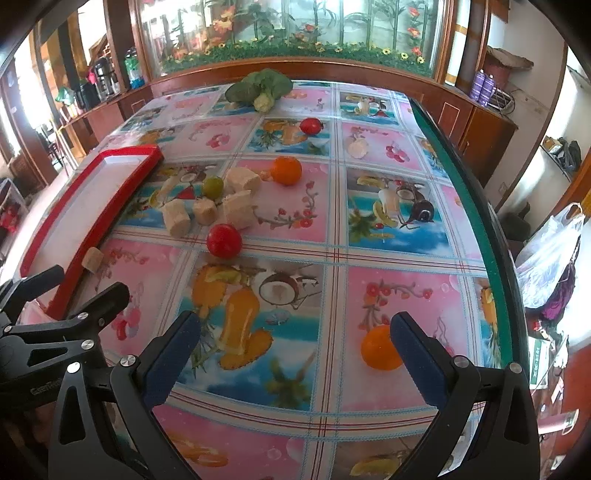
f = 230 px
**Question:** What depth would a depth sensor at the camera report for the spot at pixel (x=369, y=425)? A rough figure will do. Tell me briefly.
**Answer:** That's 119 mm.

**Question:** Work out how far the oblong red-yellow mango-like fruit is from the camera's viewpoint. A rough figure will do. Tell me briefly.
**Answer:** I don't see any oblong red-yellow mango-like fruit in this image.

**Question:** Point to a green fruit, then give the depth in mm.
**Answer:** (x=213, y=187), 237 mm

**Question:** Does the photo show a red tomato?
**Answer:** Yep.

